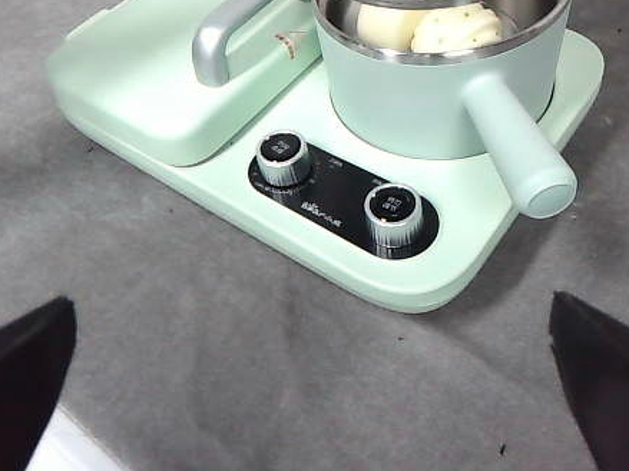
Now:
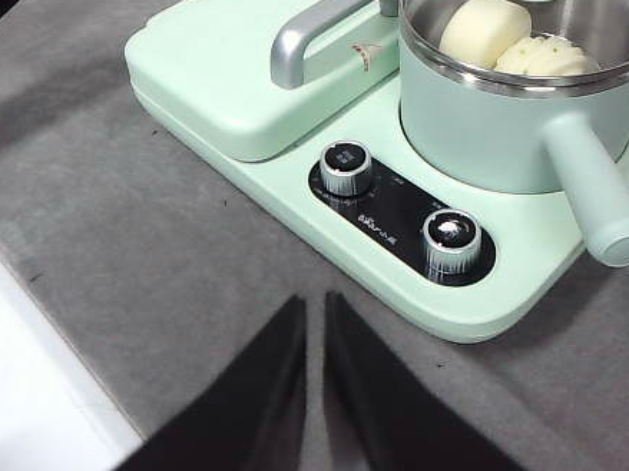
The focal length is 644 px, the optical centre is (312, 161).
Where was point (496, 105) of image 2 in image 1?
[415, 76]
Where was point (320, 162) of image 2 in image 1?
[257, 156]
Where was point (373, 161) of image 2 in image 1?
[309, 146]
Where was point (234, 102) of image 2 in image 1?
[162, 108]
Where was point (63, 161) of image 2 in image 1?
[0, 192]
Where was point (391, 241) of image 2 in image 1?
[337, 224]
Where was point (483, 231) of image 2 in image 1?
[423, 200]
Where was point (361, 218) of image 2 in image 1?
[305, 205]
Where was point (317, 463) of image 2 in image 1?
[291, 454]
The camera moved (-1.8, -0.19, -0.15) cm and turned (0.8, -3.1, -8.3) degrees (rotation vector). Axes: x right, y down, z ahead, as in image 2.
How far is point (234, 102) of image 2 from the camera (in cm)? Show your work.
In image 1: (162, 108)
Lens distortion: small
With the camera's turn undone = (162, 108) rotated by (-0.8, 3.1, 8.3) degrees = (207, 99)
Parallax in x = 207 − 234 = -27 px
Pixels from centre = 207 − 312 = -105 px
Depth = (focal length × move right − pixels from centre × move ahead) / parallax = (644 × (-1.8) − (-105) × (-0.15)) / (-27) = (-1159.2 − 15.75) / (-27) = -1174.95 / (-27) = 43.5 cm
